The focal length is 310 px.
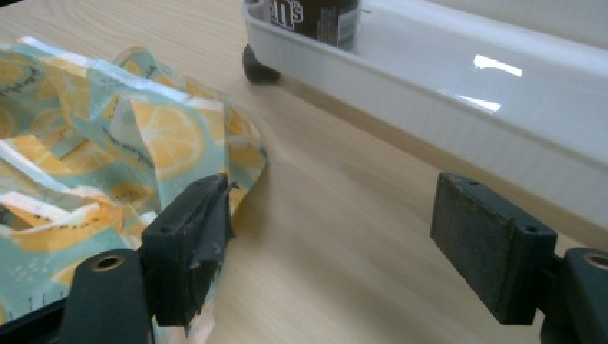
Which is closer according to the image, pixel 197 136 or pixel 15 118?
pixel 197 136

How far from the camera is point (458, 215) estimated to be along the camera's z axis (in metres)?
0.088

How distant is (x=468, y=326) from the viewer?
0.164 meters

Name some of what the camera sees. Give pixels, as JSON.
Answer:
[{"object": "bag", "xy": [92, 136]}]

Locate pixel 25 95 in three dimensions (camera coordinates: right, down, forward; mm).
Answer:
(-222, -61, 247)

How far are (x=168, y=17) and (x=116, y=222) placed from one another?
1.038ft

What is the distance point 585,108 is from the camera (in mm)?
250

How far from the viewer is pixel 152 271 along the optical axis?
6.5 centimetres

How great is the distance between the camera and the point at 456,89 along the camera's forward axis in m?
0.270

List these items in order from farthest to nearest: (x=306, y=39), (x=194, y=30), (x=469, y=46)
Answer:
(x=194, y=30), (x=469, y=46), (x=306, y=39)

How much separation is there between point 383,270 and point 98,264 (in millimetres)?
155

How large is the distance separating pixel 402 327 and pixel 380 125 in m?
0.153

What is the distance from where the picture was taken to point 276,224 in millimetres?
204

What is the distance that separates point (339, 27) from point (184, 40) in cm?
21.8

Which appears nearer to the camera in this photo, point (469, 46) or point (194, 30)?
point (469, 46)

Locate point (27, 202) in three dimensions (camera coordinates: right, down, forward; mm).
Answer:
(-143, 16, 161)

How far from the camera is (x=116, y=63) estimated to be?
0.270 m

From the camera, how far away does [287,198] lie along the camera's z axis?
0.216 metres
